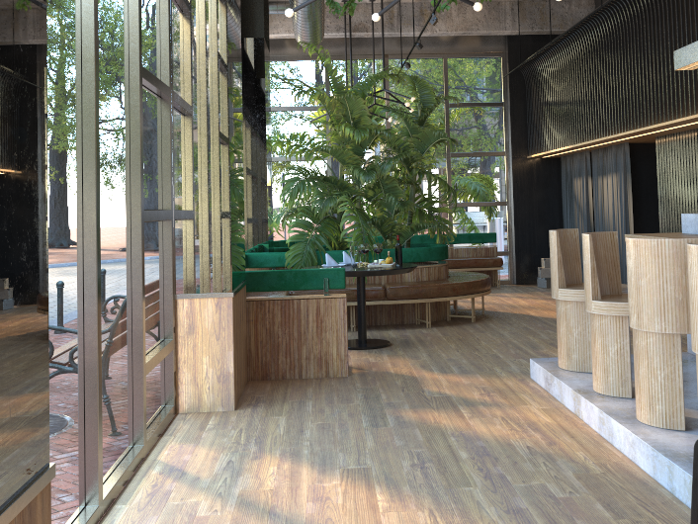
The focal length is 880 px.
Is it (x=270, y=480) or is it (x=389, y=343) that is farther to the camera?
(x=389, y=343)

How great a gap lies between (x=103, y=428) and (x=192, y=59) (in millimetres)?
2640

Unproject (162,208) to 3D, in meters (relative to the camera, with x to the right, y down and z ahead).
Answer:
(-1.23, -0.36, 5.84)

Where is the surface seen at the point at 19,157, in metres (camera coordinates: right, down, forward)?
(-0.67, -0.21, 1.80)

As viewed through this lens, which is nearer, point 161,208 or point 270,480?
point 270,480

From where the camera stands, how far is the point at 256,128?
9846 mm

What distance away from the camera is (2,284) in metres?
1.72

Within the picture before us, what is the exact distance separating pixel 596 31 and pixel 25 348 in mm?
9522

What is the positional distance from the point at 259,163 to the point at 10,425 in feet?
27.0

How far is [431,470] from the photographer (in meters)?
4.53

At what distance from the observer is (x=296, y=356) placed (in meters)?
7.01

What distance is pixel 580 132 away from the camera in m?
11.1

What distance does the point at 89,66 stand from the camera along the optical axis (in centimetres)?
387

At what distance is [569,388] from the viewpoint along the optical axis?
18.5ft

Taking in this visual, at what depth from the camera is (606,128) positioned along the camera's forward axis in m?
10.1

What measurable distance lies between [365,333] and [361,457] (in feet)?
12.2

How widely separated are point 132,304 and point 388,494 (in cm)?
176

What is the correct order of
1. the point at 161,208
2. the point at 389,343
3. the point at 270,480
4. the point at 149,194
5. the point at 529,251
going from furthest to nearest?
the point at 529,251 → the point at 389,343 → the point at 161,208 → the point at 149,194 → the point at 270,480

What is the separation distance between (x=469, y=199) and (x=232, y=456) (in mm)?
9871

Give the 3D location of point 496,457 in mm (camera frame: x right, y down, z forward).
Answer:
(776, 1010, 4710)

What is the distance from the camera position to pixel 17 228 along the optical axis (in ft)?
5.90

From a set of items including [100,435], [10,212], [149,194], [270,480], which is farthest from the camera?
[149,194]

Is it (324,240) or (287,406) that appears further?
(324,240)
